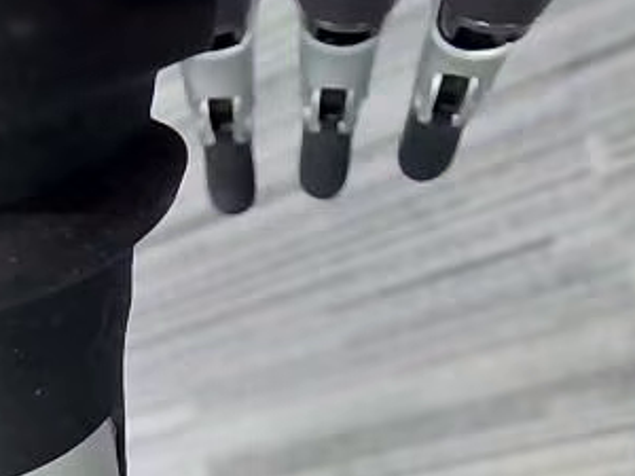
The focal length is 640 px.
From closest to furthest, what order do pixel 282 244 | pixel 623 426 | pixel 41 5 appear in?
pixel 41 5 → pixel 623 426 → pixel 282 244

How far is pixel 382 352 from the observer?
0.623 metres

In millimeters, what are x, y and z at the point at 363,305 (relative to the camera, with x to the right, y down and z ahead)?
(46, 68, 636)

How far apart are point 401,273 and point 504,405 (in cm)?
15.5

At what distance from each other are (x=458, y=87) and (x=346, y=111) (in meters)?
0.029

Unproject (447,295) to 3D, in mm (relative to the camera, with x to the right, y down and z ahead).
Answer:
(123, 55, 606)

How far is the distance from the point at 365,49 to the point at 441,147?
0.047 metres

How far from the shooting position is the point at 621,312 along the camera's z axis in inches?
21.61

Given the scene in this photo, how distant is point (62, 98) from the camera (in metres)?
0.051

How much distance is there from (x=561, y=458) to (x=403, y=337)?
17.4 centimetres

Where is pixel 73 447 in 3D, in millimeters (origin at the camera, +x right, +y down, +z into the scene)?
(-25, 21, 63)

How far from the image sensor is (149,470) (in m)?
0.706

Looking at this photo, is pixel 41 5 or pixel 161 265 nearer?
pixel 41 5

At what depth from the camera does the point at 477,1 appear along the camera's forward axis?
0.358ft

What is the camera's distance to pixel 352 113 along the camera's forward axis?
167 millimetres

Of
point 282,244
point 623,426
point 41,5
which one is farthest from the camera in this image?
point 282,244

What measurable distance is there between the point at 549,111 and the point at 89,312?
597 mm

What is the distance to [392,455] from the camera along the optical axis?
0.604 meters

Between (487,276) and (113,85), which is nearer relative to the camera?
(113,85)

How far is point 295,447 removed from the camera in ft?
2.114

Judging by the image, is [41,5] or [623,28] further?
[623,28]

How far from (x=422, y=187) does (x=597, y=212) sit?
0.519 ft

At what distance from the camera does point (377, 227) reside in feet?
2.107
